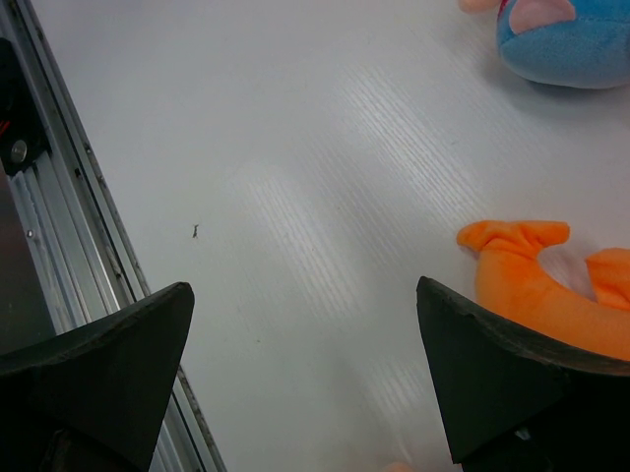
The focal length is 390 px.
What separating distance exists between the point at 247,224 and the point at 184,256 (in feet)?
0.232

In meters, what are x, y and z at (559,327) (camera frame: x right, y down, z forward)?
(0.118, 0.043, 0.187)

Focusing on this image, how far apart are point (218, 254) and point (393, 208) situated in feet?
0.508

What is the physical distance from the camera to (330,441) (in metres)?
0.276

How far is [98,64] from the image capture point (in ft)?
1.433

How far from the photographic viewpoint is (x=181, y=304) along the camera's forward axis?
0.451ft

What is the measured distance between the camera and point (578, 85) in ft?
0.712

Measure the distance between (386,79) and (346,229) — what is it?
11.9cm

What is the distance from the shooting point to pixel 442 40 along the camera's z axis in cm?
28.2

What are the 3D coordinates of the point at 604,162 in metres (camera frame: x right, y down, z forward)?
(0.174, -0.046, 0.232)

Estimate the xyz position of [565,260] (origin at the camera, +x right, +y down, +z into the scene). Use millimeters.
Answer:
(150, 13, 233)

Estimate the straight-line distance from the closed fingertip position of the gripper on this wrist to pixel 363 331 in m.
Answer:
0.141

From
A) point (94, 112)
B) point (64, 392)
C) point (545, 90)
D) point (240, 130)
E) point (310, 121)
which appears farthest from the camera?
point (94, 112)

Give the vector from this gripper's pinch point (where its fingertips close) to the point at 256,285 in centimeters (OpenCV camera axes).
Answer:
(-4.4, 1.9, 16.7)

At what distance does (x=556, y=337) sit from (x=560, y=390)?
15.0 centimetres

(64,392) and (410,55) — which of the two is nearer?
(64,392)

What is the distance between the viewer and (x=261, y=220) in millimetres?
323

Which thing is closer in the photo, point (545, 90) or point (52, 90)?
point (545, 90)

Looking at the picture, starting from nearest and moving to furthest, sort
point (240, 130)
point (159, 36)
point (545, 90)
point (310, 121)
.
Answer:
1. point (545, 90)
2. point (310, 121)
3. point (240, 130)
4. point (159, 36)

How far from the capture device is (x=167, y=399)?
0.125 m

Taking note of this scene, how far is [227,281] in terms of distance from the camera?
328 mm

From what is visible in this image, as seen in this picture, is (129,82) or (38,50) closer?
(129,82)

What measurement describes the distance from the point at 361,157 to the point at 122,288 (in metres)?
0.265

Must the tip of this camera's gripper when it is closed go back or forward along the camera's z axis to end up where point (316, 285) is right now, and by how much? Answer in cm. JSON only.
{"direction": "forward", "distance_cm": 14.6}

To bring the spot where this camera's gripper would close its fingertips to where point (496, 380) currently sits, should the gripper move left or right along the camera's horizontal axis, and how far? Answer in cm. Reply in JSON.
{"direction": "right", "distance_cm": 4.3}

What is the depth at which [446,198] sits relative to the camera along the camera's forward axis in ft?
0.872

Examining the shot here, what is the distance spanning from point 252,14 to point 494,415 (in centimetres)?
38.0
